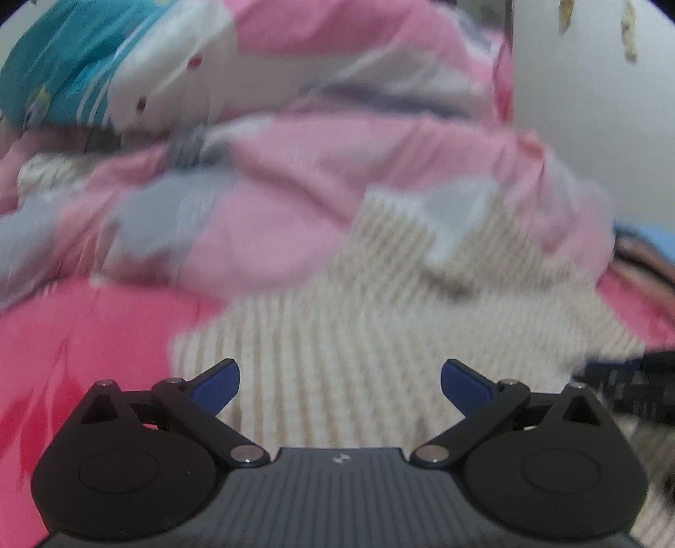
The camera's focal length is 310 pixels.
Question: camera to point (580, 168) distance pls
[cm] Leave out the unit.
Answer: 116.0

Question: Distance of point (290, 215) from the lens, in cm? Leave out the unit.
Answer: 32.2

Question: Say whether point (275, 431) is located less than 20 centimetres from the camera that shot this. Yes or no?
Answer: Yes.

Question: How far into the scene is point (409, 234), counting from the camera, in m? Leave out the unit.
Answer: 0.283

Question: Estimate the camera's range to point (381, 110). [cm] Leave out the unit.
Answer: 38.2

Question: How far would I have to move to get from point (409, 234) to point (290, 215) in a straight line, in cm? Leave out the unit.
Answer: 12.5

